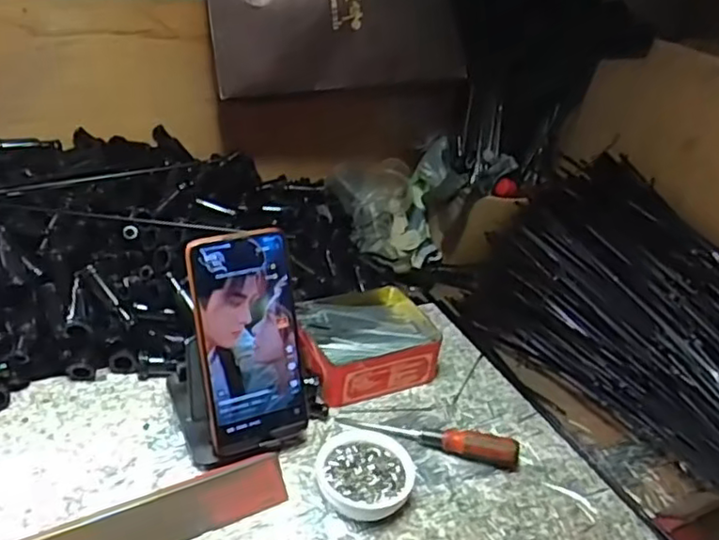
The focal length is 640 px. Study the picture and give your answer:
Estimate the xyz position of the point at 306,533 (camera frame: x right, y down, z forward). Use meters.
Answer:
(-0.038, 0.191, 0.467)

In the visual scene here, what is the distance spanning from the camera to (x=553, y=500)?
0.524m

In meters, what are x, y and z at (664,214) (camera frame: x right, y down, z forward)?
(0.355, -0.064, 0.757)

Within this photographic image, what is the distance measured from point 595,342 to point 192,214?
1.494 ft

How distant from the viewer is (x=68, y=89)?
0.688 metres

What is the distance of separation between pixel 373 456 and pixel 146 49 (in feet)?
1.652

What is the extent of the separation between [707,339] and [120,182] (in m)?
0.602

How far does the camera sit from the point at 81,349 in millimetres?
567

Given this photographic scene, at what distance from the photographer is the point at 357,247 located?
2.668 ft

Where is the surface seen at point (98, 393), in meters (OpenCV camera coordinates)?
(-0.231, 0.109, 0.563)

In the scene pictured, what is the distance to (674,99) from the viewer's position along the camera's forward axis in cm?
80.4

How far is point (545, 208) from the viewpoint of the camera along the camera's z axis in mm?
810

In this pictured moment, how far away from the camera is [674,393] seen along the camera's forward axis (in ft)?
1.974

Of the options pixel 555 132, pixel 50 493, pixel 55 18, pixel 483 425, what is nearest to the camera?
pixel 50 493

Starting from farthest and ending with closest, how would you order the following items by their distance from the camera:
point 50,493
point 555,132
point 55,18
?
point 555,132, point 55,18, point 50,493

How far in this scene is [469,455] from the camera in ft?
1.781

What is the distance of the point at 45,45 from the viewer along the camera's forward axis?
2.165 feet

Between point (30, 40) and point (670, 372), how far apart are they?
0.709m

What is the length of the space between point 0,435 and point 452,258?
0.559 meters

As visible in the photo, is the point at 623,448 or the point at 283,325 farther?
the point at 623,448

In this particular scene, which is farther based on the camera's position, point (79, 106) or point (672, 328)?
point (79, 106)

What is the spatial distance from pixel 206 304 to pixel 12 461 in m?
0.199
